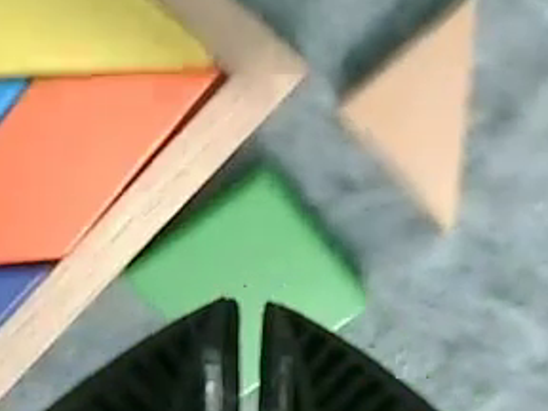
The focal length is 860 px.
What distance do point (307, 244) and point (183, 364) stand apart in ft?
0.203

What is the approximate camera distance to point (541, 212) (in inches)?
6.93

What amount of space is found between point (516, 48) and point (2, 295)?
11.1 centimetres

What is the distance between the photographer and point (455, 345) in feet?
0.603

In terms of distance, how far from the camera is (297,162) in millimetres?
172

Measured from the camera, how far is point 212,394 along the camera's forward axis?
0.113m

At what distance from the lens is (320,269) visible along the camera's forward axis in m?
0.169

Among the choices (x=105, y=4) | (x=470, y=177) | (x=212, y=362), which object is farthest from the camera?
(x=470, y=177)

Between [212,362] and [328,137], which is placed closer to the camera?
[212,362]

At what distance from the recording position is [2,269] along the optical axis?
168 millimetres

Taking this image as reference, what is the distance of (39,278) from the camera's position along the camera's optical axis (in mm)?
169

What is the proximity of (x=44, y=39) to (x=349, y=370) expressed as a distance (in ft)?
0.277

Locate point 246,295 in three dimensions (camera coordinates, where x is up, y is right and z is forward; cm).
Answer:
(-1.8, -0.5, 17.0)

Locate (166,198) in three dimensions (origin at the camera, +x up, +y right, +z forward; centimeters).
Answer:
(0.1, -2.1, 16.4)

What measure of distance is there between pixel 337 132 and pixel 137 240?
45mm

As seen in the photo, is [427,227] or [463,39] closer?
[463,39]

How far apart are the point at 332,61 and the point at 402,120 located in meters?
0.019

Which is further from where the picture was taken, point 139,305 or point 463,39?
point 139,305

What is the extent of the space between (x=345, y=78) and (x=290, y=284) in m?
0.042

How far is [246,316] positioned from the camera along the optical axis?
0.562 ft

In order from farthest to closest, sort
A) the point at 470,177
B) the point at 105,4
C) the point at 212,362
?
the point at 470,177 > the point at 105,4 > the point at 212,362

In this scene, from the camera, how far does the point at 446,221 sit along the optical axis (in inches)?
6.54

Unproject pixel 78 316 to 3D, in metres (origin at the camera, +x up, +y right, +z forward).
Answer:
(-0.023, -0.041, 0.181)
